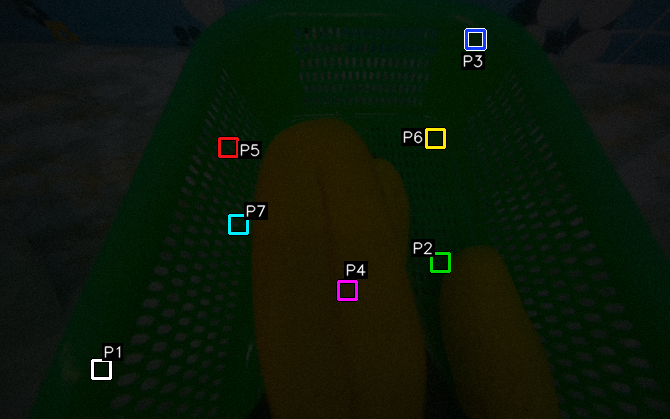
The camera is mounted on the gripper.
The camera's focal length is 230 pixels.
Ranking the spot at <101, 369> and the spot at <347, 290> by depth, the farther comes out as the spot at <101, 369>.
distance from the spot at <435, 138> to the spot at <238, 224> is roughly 21 cm
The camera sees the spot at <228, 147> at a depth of 18 cm.
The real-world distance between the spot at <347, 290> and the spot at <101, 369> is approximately 11 cm.
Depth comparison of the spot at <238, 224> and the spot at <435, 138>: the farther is the spot at <435, 138>.
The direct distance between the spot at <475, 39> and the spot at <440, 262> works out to 18 cm.
